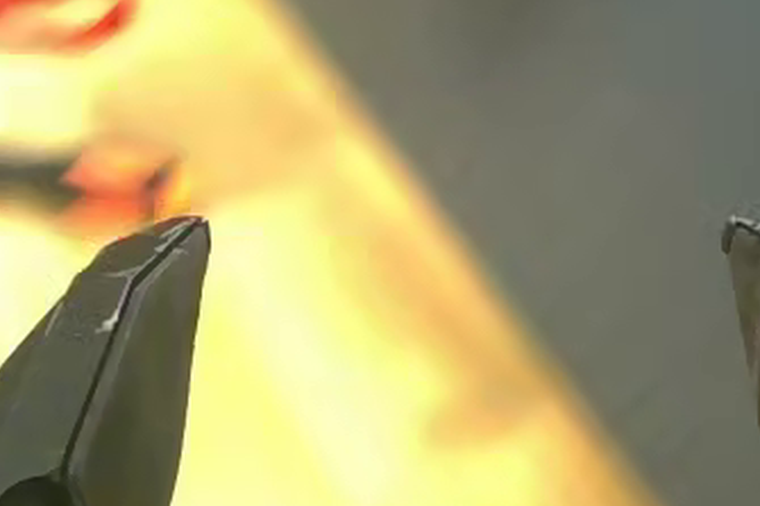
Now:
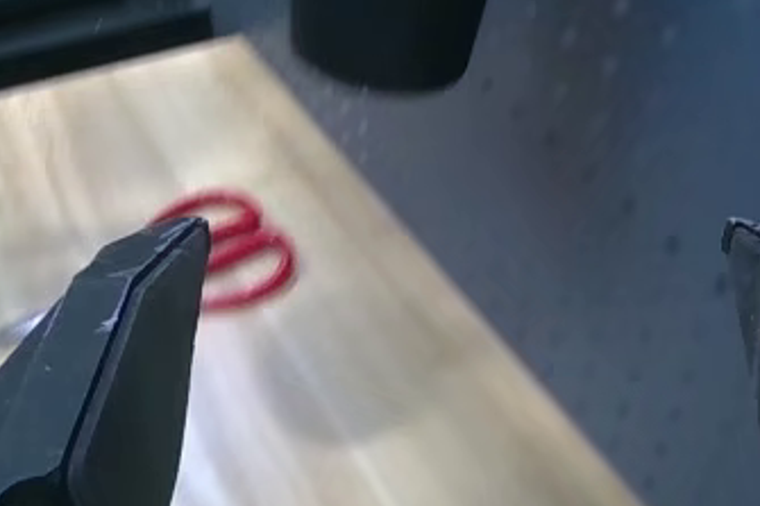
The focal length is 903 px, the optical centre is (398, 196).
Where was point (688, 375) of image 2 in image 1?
[586, 182]
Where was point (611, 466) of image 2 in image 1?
[465, 261]
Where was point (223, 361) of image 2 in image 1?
[48, 106]
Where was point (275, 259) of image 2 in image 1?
out of view
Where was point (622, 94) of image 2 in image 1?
out of view
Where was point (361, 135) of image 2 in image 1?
out of view
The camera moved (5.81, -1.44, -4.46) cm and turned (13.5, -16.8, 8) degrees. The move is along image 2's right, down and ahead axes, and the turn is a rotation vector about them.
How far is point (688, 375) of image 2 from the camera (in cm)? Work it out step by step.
Same point in image 1: (586, 182)
Lens distortion: small
Corrected for the turn = (586, 182) rotated by (-13.5, 16.8, -8) degrees = (910, 359)
Disparity in x = 910 - 688 = 222 px
Pixels from centre = 910 - 398 = 512 px
Depth = (focal length * move right - pixels from centre * move ahead) / disparity = (903 * 5.81 - 512 * (-4.46)) / 222 = (5246.43 - (-2283.52)) / 222 = 7529.95 / 222 = 33.9 cm
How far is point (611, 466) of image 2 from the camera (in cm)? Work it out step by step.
Same point in image 1: (465, 261)
Lens distortion: small
Corrected for the turn = (465, 261) rotated by (-13.5, 16.8, -8) degrees = (782, 465)
Disparity in x = 782 - 611 = 171 px
Pixels from centre = 782 - 398 = 384 px
Depth = (focal length * move right - pixels from centre * move ahead) / disparity = (903 * 5.81 - 384 * (-4.46)) / 171 = (5246.43 - (-1712.64)) / 171 = 6959.07 / 171 = 40.7 cm
